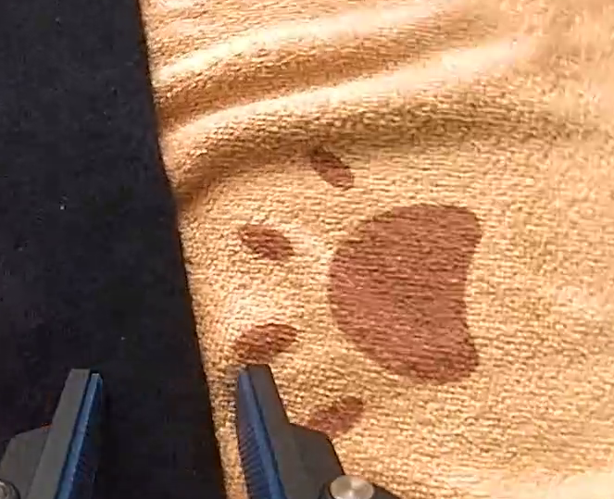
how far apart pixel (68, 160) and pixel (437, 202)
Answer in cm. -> 9.6cm
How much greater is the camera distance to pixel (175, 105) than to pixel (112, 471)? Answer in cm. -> 3.4cm
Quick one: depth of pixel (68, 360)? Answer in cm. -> 12.2cm
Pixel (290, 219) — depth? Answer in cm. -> 13.9cm
